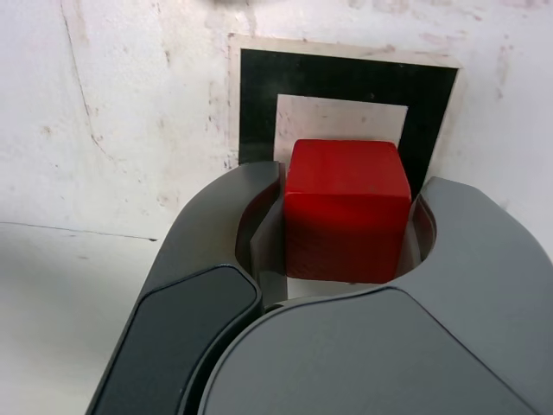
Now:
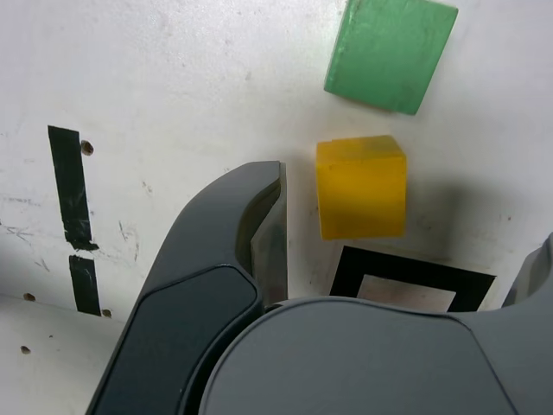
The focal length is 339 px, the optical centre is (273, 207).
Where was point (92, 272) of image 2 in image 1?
out of view
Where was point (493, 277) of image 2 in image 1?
[455, 70]
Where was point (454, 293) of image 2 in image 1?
[405, 108]
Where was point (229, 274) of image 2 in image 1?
on the gripper
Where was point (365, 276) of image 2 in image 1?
[280, 96]
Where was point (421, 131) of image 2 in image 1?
out of view
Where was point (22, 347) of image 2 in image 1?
out of view
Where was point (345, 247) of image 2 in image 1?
[243, 51]
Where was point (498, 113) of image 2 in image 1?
out of view
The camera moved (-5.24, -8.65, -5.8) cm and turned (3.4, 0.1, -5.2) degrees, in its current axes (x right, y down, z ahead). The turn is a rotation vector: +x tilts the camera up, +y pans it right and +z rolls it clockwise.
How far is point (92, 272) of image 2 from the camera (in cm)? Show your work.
Same point in image 1: out of view, so can't triangulate
Depth ≈ 24.7 cm
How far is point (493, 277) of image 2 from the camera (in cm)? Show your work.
Same point in image 1: (455, 70)
Lens distortion: small
Corrected for the turn = (455, 70) rotated by (-3.4, -0.1, 5.2) degrees = (461, 109)
Shift in y = 109 - 277 = -168 px
Pixels from centre = 109 - 207 = -98 px
Depth = (focal length * move down - pixels from centre * move ahead) / shift = (339 * (-8.65) - (-98) * (-5.8)) / (-168) = (-2932.35 - 568.4) / (-168) = -3500.75 / (-168) = 20.8 cm
